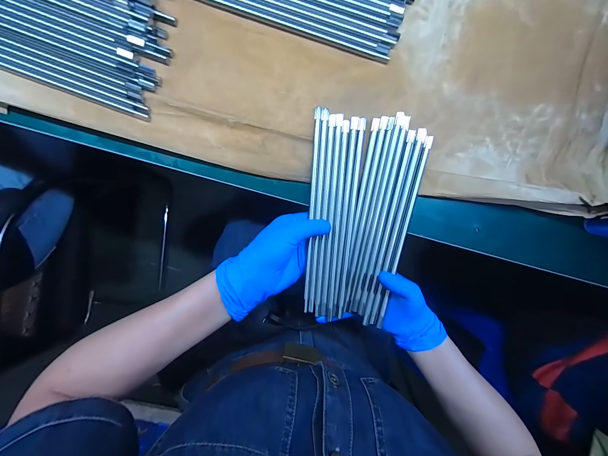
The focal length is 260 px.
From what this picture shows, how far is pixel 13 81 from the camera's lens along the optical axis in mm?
268

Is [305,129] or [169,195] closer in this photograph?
[305,129]

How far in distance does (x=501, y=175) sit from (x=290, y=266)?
0.907ft

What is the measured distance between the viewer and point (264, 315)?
0.371m

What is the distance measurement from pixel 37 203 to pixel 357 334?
64.0 centimetres

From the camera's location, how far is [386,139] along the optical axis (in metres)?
0.295

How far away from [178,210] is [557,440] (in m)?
1.218

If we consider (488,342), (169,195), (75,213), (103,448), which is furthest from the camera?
(169,195)

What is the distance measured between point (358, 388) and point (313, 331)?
0.120 metres

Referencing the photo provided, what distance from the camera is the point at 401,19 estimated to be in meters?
0.291

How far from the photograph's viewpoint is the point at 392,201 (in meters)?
0.304

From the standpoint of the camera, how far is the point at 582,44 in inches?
12.29

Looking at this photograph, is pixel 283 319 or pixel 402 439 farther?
pixel 283 319

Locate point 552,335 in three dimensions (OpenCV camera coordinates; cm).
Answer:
(57.1, 24.6, 59.7)

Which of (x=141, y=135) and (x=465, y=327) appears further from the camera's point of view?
(x=465, y=327)

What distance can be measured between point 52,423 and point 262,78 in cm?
36.1

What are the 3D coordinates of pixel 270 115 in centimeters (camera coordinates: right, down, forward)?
(-3.9, -12.8, 29.6)

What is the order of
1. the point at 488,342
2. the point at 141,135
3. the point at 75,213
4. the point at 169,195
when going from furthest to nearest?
the point at 169,195
the point at 488,342
the point at 75,213
the point at 141,135

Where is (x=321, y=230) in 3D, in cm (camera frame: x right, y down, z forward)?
(2.0, 0.3, 29.4)

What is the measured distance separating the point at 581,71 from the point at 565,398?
1.835ft

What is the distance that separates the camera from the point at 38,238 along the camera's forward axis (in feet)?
1.724

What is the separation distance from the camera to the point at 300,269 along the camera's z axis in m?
0.304

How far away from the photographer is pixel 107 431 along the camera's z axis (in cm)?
21.0
